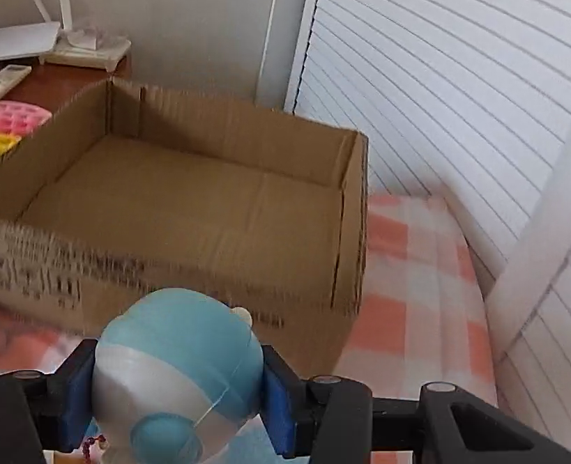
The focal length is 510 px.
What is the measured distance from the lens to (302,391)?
10.4 centimetres

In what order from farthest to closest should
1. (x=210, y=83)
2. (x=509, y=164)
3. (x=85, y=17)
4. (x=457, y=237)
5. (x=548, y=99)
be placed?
(x=210, y=83) → (x=85, y=17) → (x=457, y=237) → (x=509, y=164) → (x=548, y=99)

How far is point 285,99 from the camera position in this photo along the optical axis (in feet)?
3.555

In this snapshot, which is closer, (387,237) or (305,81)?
(387,237)

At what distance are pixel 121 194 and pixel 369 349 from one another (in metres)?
0.233

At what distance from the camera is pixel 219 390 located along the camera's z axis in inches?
4.34

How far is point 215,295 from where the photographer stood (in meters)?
0.267

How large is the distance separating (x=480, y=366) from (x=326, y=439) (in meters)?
0.321

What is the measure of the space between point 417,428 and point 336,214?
0.374m

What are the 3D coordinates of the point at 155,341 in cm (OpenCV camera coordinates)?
(-2.8, 2.4, 11.1)

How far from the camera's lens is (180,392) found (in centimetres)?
10.6

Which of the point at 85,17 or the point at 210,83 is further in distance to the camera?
the point at 210,83

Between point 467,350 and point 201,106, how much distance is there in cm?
31.4

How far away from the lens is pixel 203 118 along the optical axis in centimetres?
47.7

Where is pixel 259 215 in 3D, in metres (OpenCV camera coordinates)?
(-0.022, -0.014, 0.437)

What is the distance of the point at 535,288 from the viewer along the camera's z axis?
1.225 ft

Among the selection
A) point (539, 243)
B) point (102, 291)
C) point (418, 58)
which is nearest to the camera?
point (102, 291)

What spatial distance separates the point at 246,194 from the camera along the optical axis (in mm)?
458

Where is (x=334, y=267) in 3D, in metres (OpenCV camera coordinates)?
(0.037, 0.027, 0.396)

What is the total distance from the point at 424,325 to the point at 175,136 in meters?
0.287

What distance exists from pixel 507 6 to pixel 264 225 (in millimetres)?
321

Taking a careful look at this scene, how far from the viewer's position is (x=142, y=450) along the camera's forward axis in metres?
0.102

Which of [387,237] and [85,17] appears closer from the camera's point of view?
[387,237]
